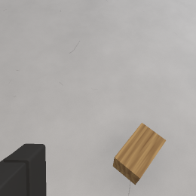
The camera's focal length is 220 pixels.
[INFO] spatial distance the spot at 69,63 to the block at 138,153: 6.4 in
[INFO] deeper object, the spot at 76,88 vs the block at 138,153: The spot at 76,88
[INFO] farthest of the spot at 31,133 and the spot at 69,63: The spot at 69,63
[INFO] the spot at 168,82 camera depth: 11.3 in
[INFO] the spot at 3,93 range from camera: 11.1 in
